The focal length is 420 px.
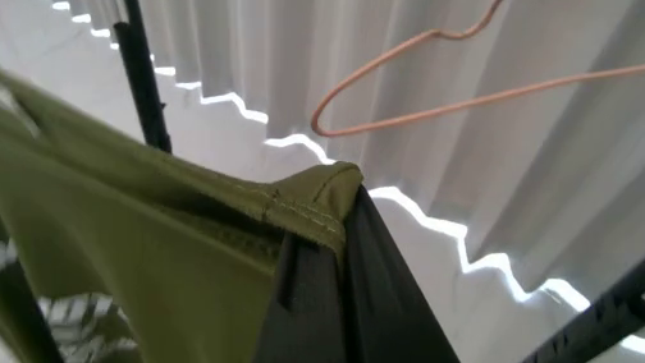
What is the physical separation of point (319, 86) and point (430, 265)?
68.4 centimetres

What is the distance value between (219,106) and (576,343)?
158.2 centimetres

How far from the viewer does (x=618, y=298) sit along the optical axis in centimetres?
38.2

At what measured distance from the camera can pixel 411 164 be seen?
135.8 cm

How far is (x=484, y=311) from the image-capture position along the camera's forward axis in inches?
47.53

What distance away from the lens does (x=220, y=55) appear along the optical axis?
163.8cm

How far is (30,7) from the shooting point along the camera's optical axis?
2253 mm

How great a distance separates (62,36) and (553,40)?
7.229 ft

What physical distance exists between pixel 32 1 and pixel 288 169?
2.00 metres

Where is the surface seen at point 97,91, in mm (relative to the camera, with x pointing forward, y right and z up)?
(1758, -980, 395)

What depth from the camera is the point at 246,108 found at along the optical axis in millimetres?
1737

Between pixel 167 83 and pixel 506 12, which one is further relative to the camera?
pixel 167 83

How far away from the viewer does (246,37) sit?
149.5 cm

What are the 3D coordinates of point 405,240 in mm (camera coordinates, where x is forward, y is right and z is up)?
(1356, 265, -193)

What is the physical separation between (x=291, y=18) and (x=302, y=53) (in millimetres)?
115

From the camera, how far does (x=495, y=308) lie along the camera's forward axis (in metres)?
1.22

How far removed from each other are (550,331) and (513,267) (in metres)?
0.20

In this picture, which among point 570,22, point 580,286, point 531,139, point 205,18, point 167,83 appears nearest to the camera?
point 570,22

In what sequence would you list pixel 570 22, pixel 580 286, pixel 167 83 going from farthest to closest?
pixel 167 83 > pixel 580 286 > pixel 570 22

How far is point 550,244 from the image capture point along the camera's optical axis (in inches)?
44.55

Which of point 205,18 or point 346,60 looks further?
point 205,18

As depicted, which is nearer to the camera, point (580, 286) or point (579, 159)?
point (579, 159)

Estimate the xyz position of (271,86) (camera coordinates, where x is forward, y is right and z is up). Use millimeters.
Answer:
(1466, -179, 335)
